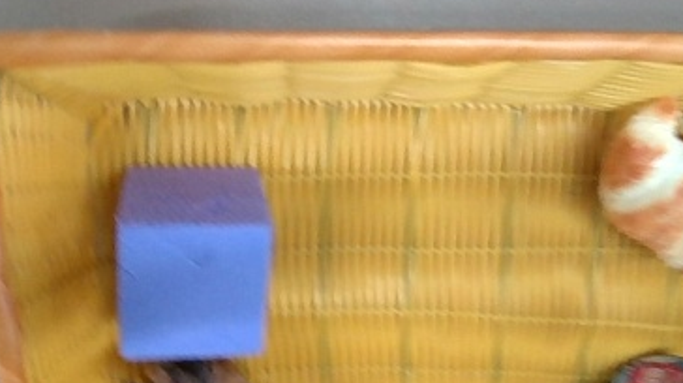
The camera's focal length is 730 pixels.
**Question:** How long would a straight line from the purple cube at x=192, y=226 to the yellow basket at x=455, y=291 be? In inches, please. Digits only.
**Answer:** 6.1

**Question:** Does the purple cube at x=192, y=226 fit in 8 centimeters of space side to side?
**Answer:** Yes.

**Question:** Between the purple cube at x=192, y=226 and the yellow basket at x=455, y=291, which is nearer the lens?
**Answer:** purple cube

